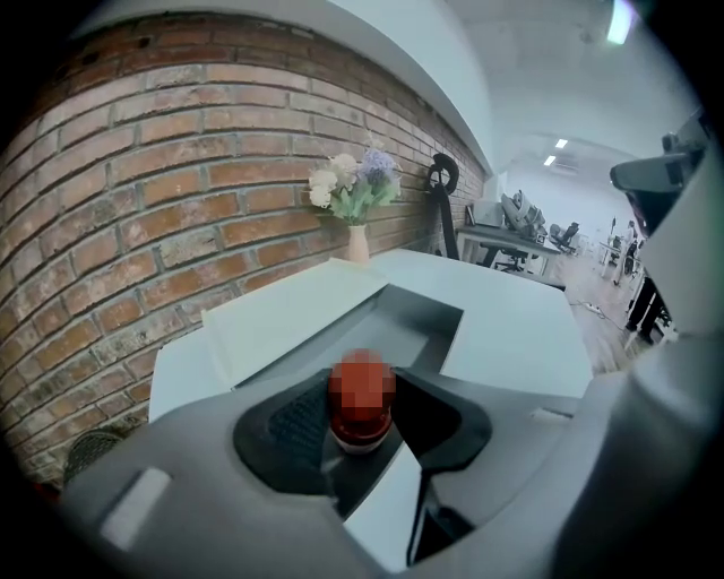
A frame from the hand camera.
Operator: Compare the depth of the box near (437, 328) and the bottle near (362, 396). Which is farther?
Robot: the box
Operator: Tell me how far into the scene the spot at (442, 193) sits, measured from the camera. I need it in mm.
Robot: 522 mm
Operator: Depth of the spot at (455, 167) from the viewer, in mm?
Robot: 537 mm
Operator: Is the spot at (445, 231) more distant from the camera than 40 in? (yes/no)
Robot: no
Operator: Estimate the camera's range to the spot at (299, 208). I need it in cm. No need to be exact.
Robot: 36 cm
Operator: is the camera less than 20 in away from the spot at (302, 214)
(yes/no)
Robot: yes
